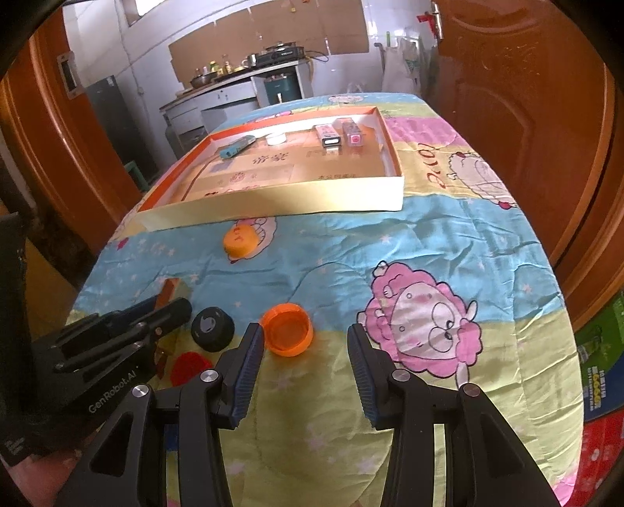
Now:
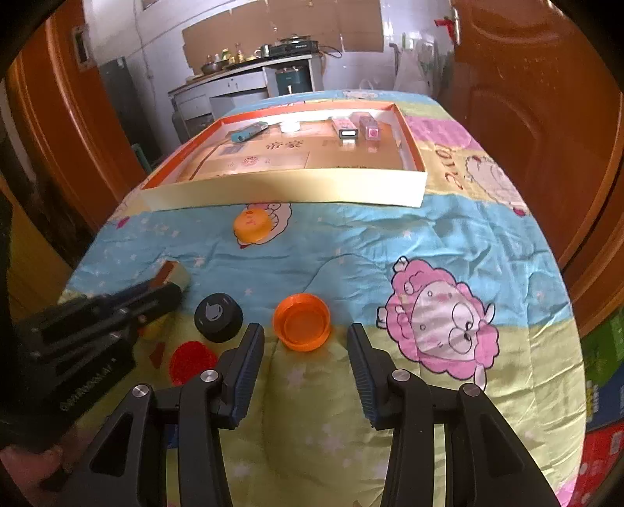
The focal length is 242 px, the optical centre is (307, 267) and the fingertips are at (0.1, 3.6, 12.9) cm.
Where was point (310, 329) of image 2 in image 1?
[294, 335]
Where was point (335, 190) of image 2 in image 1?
[317, 201]
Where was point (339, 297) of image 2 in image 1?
[321, 305]
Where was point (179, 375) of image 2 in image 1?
[177, 382]
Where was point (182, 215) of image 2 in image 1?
[177, 234]
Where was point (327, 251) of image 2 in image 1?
[309, 261]
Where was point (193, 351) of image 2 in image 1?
[191, 361]
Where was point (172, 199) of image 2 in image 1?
[166, 219]
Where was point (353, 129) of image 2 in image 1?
[336, 137]
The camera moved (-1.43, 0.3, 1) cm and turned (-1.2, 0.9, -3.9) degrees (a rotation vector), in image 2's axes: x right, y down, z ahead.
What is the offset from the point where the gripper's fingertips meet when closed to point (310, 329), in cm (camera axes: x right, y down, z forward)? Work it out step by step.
In image 1: (294, 335)
Lens distortion: small
Corrected for the turn = (294, 335) rotated by (1.2, -0.9, 3.9) degrees = (286, 328)
Parallax in x = 286 - 310 = -24 px
Pixels from centre = 286 - 307 = -21 px
Depth = (focal length * move right - pixels from centre * move ahead) / parallax = (242 * (-1.43) - (-21) * 1) / (-24) = (-346.06 - (-21)) / (-24) = -325.06 / (-24) = 13.5 cm
Right of the camera = (x - centre x) * depth / focal length = (310 - 307) * 13.5 / 242 = 0.2 cm
Down from the camera = (y - centre y) * depth / focal length = (329 - 267) * 13.5 / 242 = 3.5 cm
Offset = (right, down, depth) - fingertips = (0.2, 3.5, 13.5) - (0.1, 3.6, 12.9) = (0.1, -0.1, 0.6) cm
Would closing now pinch that exact spot? maybe
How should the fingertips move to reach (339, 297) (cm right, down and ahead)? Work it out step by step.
In image 1: (321, 305)
Lens distortion: small
Corrected for the turn = (321, 305) rotated by (1.2, -0.9, 3.9) degrees = (315, 301)
Parallax in x = 315 - 339 = -24 px
Pixels from centre = 315 - 307 = 8 px
Depth = (focal length * move right - pixels from centre * move ahead) / parallax = (242 * (-1.43) - 8 * 1) / (-24) = (-346.06 - 8) / (-24) = -354.06 / (-24) = 14.8 cm
Right of the camera = (x - centre x) * depth / focal length = (339 - 307) * 14.8 / 242 = 2.0 cm
Down from the camera = (y - centre y) * depth / focal length = (297 - 267) * 14.8 / 242 = 1.8 cm
Offset = (right, down, depth) - fingertips = (2.0, 1.8, 14.8) - (0.1, 3.6, 12.9) = (1.9, -1.8, 1.9) cm
Would closing now pinch that exact spot? no
